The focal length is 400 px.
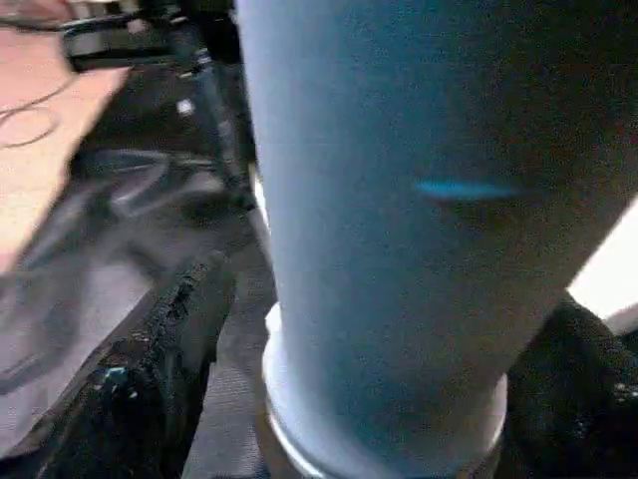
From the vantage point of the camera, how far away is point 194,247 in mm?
170

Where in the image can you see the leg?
(399, 199)
